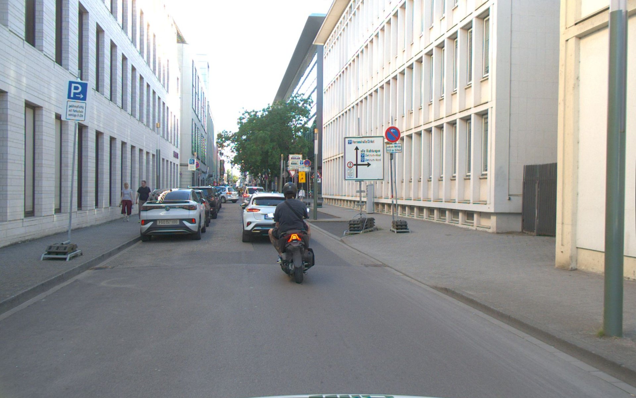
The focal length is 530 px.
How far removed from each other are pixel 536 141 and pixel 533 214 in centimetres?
239

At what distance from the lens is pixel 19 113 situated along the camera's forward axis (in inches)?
541

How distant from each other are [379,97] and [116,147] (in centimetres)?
1496

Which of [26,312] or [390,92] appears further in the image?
[390,92]

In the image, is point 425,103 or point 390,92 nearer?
point 425,103

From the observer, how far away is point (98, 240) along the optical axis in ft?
52.0

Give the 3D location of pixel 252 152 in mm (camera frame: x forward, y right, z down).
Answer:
(64075, -8445, -4928)

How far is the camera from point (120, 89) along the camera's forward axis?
2549cm

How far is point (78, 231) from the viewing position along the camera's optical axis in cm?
1873

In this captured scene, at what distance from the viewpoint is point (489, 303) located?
7.45 metres

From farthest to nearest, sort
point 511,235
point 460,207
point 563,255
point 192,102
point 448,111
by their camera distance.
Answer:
1. point 192,102
2. point 448,111
3. point 460,207
4. point 511,235
5. point 563,255

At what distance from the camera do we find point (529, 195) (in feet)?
56.1

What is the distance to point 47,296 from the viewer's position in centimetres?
847

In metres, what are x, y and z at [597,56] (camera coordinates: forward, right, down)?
(9.47, 4.85, -2.35)

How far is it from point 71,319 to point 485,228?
14.4 m

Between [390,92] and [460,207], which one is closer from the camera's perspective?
[460,207]

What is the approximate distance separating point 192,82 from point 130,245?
52.5 metres

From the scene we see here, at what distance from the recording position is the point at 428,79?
23.9 meters

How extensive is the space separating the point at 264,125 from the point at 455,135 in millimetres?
49464

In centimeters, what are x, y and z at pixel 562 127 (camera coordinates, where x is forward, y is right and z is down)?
(1028, 461, -124)

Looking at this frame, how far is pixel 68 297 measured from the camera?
8.20 meters

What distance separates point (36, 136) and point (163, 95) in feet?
84.4

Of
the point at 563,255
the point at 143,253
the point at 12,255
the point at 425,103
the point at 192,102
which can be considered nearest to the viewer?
the point at 563,255
